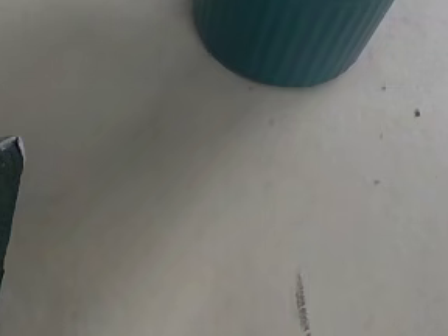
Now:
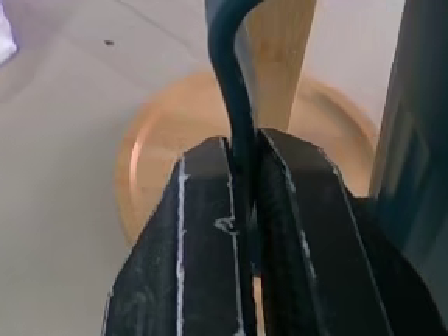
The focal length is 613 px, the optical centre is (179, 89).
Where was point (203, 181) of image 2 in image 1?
on the gripper
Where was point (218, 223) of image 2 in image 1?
on the gripper
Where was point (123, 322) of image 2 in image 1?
on the gripper
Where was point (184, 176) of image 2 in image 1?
on the gripper
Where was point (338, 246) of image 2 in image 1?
on the gripper
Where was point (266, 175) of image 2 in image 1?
on the gripper
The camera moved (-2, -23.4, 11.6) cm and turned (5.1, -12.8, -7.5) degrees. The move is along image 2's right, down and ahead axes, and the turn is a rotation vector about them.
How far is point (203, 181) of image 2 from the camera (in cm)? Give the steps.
Same point in image 1: it moves with the camera, so can't triangulate
Depth by eye ~ 7.7 cm
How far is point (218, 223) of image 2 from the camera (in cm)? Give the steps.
Same point in image 1: it moves with the camera, so can't triangulate
Depth by eye ~ 6.9 cm
